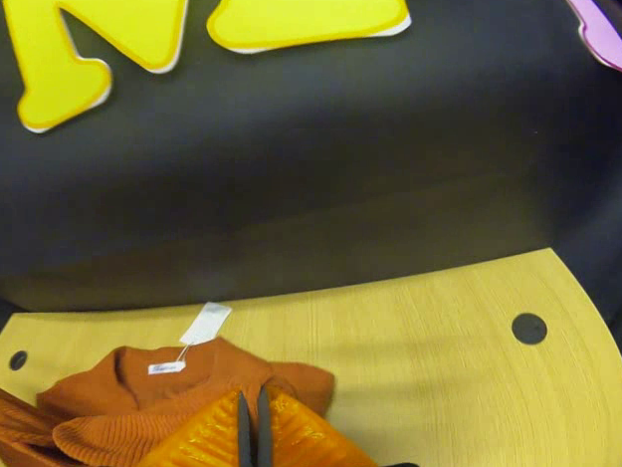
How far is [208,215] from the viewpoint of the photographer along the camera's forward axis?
31.6cm

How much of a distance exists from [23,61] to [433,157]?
0.416 metres

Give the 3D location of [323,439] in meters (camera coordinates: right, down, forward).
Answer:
(0.008, 0.079, 0.088)

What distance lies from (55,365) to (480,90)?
2.380 ft

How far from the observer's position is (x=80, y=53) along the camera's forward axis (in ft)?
0.592

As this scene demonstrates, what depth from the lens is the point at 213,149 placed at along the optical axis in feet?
0.856

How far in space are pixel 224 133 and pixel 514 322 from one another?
1.401 feet

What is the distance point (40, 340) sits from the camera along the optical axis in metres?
0.419

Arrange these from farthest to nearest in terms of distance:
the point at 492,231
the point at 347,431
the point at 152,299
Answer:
the point at 152,299 > the point at 492,231 > the point at 347,431

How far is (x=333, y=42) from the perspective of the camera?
20.8 centimetres

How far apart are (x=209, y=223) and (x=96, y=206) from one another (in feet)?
0.424

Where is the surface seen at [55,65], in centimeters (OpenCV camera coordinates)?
(-21.7, -18.5, 18.0)

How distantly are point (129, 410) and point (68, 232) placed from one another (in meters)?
0.270

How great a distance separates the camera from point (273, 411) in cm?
10.8

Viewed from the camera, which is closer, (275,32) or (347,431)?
(275,32)

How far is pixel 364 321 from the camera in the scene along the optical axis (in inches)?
15.90

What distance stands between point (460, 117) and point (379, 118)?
0.270 ft

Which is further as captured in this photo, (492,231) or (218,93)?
(492,231)

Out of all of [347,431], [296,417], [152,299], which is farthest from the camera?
[152,299]

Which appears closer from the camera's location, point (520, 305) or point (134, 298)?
point (520, 305)

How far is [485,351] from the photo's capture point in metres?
0.327

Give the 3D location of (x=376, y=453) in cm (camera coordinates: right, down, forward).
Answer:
(7.9, 24.4, 24.5)

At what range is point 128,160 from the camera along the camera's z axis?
0.256m
